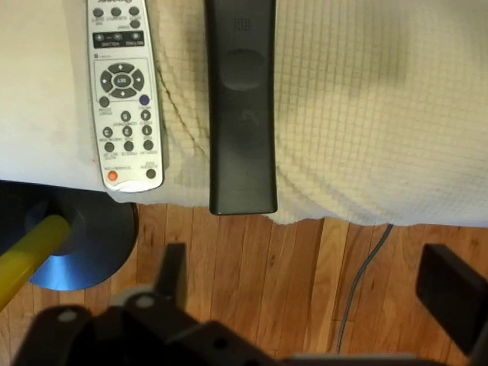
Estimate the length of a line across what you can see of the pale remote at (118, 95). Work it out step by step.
True span ≈ 4.6 cm
Edges: (92, 98), (155, 91)
Apparent span = √((155 − 92)² + (98 − 91)²) = 63 px
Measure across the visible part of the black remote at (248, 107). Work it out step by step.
True span ≈ 4.7 cm
Edges: (209, 107), (273, 107)
Apparent span = 273 − 209 = 64 px
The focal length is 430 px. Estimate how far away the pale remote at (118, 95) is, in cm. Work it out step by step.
Depth = focal length × true span / apparent span = 430 × 4.6 / 63 = 31.4 cm
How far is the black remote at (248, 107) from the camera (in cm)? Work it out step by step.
Depth = focal length × true span / apparent span = 430 × 4.7 / 64 = 31.6 cm
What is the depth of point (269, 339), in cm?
114.5
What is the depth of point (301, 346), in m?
1.16
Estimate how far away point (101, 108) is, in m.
0.31
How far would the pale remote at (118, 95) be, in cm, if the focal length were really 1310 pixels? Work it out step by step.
Depth = focal length × true span / apparent span = 1310 × 4.6 / 63 = 95.7 cm
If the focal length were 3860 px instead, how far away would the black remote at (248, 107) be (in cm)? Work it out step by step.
Depth = focal length × true span / apparent span = 3860 × 4.7 / 64 = 283.5 cm
